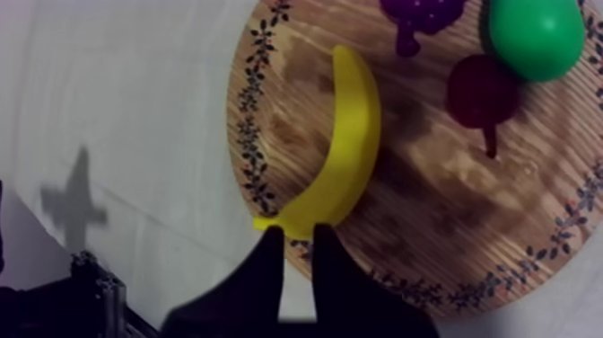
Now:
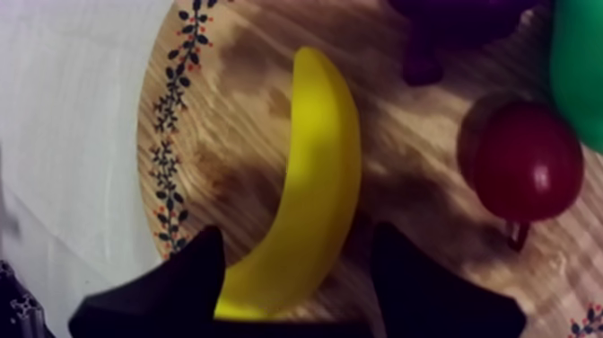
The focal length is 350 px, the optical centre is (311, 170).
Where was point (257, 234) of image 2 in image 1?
[314, 172]
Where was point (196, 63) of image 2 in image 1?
[267, 63]
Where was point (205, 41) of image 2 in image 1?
[272, 48]
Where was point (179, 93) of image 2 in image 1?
[257, 84]
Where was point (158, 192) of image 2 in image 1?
[244, 154]
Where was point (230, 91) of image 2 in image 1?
[292, 79]
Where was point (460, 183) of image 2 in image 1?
[448, 119]
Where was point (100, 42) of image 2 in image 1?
[188, 58]
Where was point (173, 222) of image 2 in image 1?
[256, 173]
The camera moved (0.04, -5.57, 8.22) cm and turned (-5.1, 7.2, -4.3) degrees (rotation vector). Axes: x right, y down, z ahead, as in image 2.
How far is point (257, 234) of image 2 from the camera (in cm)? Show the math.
Match in image 1: (314, 172)
Lens distortion: small
Corrected for the turn = (314, 172) rotated by (5.1, -7.2, 4.3) degrees = (271, 139)
Disparity in y = 139 - 234 = -95 px
Pixels from centre = 139 - 170 = -31 px
Depth = (focal length · move down - pixels from centre · move ahead) / disparity = (350 · (-5.57) - (-31) · 8.22) / (-95) = (-1949.5 - (-254.82)) / (-95) = -1694.68 / (-95) = 17.8 cm
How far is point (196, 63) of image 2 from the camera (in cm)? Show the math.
Match in image 1: (267, 63)
Lens distortion: too large to triangulate
Estimated depth ≈ 17.4 cm
